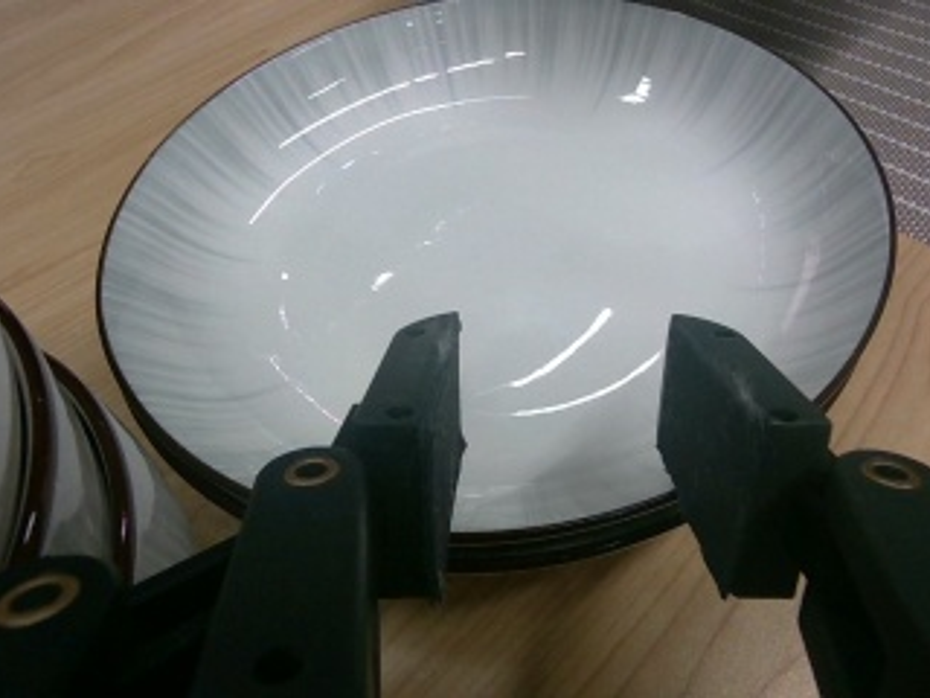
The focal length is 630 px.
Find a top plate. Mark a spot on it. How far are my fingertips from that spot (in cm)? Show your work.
Where the fingertips would meet: pixel (559, 392), depth ~ 11.4 cm
Top plate: pixel (559, 167), depth ~ 19.2 cm
Ahead = object depth - fingertip depth = 19.2 - 11.4 = 7.8 cm
Right of the fingertips ~ 0.7 cm
Down from the fingertips ~ -6.3 cm
Total distance = sqrt(ahead**2 + right**2 + down**2) = sqrt(7.8**2 + 0.7**2 + (-6.3)**2) = 10.1 cm
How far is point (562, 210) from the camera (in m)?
0.18
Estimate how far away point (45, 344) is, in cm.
18.3
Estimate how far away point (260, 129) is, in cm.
18.6
